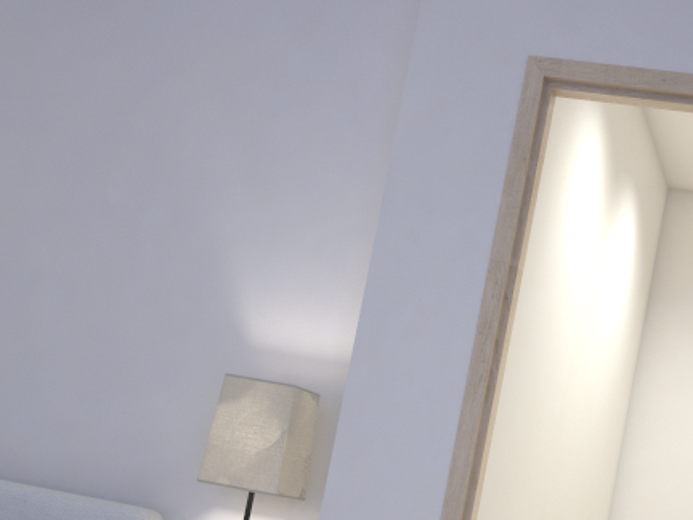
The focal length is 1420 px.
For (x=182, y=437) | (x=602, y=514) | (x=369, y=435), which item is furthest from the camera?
(x=602, y=514)

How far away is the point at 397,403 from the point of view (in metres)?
3.36

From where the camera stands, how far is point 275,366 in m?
3.79

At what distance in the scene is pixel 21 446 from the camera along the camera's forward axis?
397 cm

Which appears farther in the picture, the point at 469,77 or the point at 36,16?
the point at 36,16

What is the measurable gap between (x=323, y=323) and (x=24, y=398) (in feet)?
2.85

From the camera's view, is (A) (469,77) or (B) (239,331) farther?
(B) (239,331)

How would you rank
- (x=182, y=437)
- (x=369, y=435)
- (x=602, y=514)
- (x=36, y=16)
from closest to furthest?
(x=369, y=435) < (x=182, y=437) < (x=36, y=16) < (x=602, y=514)

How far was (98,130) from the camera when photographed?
161 inches

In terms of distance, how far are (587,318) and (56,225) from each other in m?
1.71

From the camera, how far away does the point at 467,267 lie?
3.38m

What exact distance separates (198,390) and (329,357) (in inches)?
14.7

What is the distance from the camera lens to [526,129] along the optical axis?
3.40 m

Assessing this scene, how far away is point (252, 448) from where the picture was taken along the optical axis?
11.4ft

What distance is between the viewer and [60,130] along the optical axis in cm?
414

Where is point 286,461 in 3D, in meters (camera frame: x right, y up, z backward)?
(-0.15, -0.49, -3.47)

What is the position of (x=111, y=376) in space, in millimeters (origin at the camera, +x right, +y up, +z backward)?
(-632, -318, -3929)

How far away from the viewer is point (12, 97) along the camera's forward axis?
13.8 ft

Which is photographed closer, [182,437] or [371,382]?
[371,382]

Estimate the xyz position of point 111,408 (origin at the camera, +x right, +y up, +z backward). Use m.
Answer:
(-0.63, -0.40, -3.91)

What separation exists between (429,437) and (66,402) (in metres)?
1.14

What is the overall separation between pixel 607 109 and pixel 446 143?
1.12m

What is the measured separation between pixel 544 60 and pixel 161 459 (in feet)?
4.78
